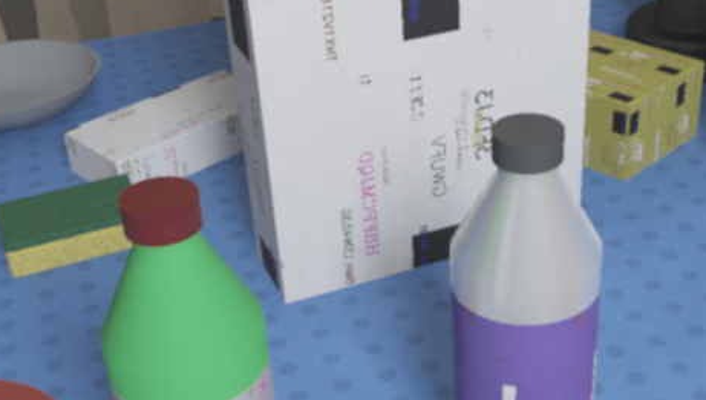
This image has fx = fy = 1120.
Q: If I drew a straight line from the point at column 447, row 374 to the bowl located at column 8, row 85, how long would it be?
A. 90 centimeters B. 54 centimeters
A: B. 54 centimeters
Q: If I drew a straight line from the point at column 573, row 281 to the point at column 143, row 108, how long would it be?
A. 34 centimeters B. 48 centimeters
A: B. 48 centimeters
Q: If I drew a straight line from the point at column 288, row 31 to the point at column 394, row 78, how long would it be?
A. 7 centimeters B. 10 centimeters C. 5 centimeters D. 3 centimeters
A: A. 7 centimeters
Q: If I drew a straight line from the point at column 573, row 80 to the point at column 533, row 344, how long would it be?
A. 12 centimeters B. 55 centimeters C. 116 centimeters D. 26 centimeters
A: D. 26 centimeters
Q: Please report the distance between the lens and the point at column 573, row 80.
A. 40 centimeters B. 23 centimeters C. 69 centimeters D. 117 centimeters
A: C. 69 centimeters
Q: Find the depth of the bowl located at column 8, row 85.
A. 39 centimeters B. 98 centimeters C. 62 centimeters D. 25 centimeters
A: B. 98 centimeters
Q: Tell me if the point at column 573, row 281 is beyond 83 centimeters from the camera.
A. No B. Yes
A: A. No
